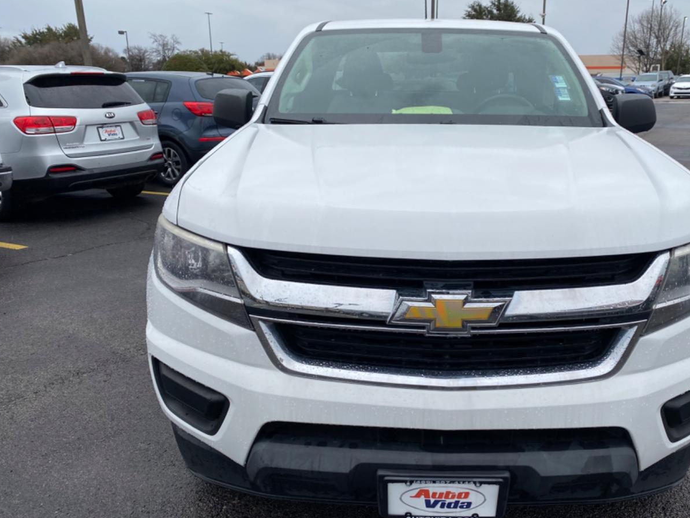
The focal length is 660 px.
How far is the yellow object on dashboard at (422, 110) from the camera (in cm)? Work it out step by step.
Edges: (392, 110), (451, 109)
Real size ≈ 27.6 cm
Apparent size = sqrt((451 - 392)^2 + (110 - 109)^2) = 59 px
Distance from the camera = focal length * real size / apparent size = 660 * 27.6 / 59 = 308.7 cm
